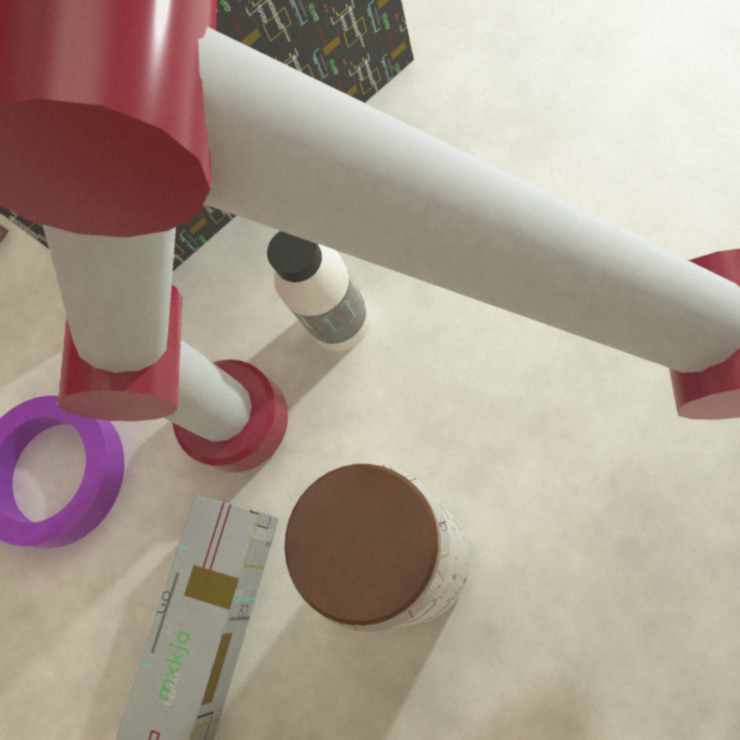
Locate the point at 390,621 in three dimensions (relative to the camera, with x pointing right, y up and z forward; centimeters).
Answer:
(0.9, -11.6, 32.7)

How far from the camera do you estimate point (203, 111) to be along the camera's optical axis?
0.172m

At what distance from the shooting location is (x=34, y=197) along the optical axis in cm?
17.7

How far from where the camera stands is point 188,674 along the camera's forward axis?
1.396ft

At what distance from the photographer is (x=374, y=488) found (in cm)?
33.0

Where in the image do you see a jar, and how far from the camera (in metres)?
[374, 549], 0.321 metres

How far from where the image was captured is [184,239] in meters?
0.545

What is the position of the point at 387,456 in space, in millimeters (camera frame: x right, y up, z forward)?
(12, -58, 481)

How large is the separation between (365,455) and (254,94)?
0.332 metres

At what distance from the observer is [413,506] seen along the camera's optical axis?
1.062ft

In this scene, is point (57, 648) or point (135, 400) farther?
point (57, 648)

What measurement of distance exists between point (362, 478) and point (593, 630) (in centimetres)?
19.3

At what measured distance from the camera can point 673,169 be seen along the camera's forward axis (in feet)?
1.641

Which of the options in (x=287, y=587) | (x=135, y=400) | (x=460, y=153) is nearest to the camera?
(x=460, y=153)

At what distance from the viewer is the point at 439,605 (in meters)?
0.375

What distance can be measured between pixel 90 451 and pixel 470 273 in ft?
1.206

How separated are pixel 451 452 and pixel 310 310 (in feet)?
0.435
